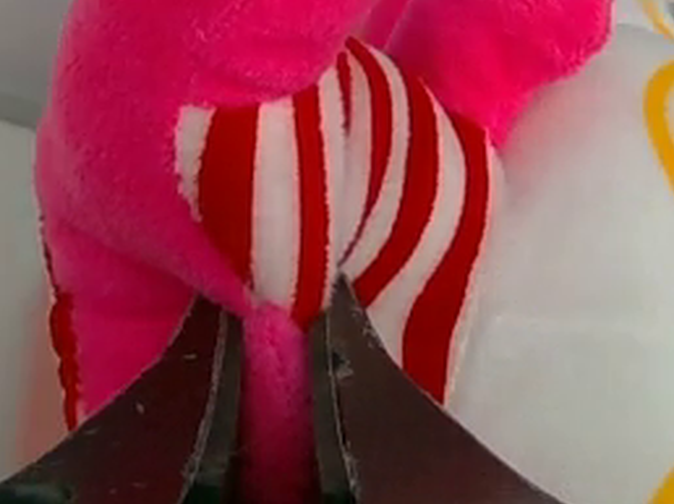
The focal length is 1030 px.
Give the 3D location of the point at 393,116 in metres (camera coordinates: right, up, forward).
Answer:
(0.008, 0.019, 0.142)

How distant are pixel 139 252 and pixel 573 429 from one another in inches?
2.97

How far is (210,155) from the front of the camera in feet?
0.378

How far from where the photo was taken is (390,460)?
82 mm

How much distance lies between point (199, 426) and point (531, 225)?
0.088m

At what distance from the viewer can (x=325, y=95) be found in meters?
0.125

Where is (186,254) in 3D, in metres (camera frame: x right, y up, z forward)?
(-0.017, 0.000, 0.116)

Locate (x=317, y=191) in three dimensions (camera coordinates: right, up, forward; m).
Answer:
(-0.002, 0.007, 0.120)

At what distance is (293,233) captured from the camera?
0.385 ft

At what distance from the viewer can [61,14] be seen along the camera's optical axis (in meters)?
0.673

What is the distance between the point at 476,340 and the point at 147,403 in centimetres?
7.2

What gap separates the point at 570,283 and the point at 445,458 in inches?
3.36

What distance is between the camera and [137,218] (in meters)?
0.117

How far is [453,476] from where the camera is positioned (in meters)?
0.079

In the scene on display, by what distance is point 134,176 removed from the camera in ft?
0.380

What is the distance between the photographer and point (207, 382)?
0.100 m

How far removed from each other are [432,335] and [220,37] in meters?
0.058
